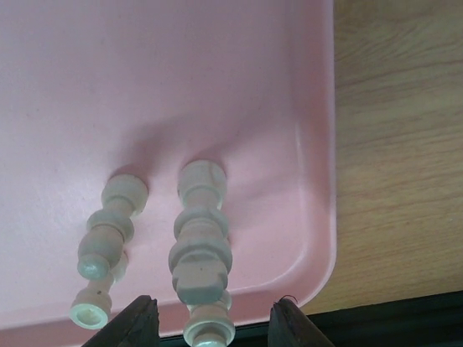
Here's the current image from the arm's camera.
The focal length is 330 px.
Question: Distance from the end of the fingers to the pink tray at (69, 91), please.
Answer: ~8.4 centimetres.

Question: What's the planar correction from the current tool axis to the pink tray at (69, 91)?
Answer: Left 4.8 centimetres and up 5.8 centimetres.

